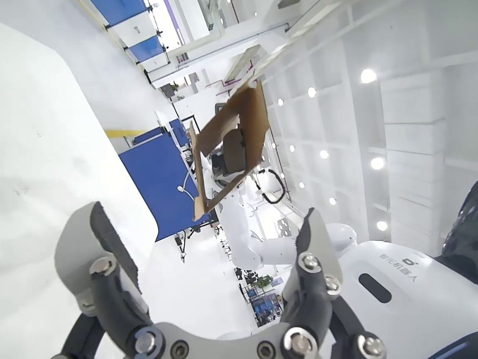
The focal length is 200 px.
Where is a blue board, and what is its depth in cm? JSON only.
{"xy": [155, 165], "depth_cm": 120.2}
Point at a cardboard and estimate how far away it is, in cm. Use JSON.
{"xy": [248, 104], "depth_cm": 21.5}
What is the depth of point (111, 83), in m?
2.940
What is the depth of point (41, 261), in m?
0.264
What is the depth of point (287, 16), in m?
4.299
